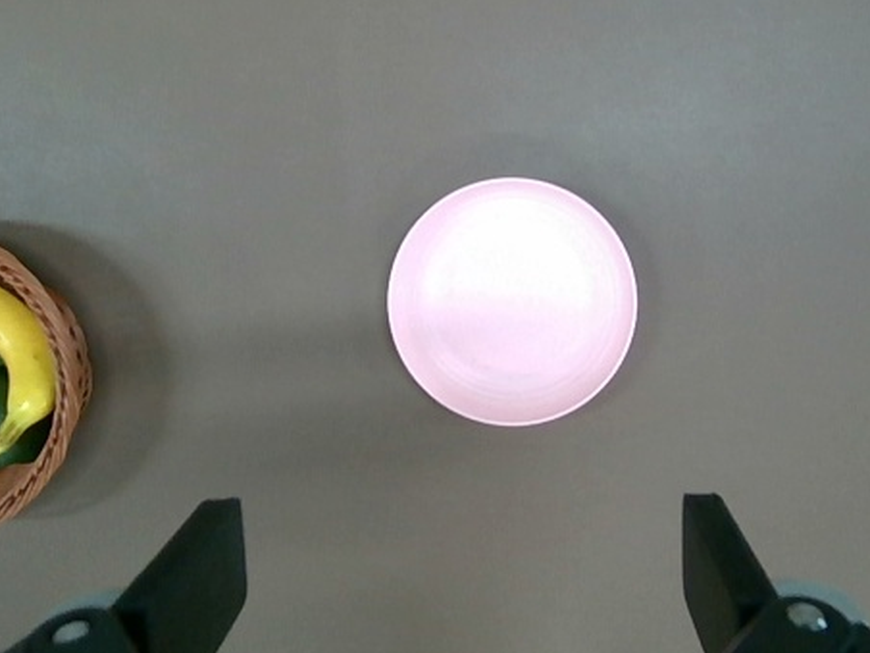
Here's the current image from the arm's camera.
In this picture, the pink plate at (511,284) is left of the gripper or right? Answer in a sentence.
Horizontally, the pink plate at (511,284) is offset from the gripper to the right.
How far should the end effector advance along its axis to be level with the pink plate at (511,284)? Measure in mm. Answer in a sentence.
The gripper's remaining advance to be level with the pink plate at (511,284) is 441 millimeters.
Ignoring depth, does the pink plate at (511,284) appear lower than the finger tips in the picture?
No.
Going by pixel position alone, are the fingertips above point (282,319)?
No.
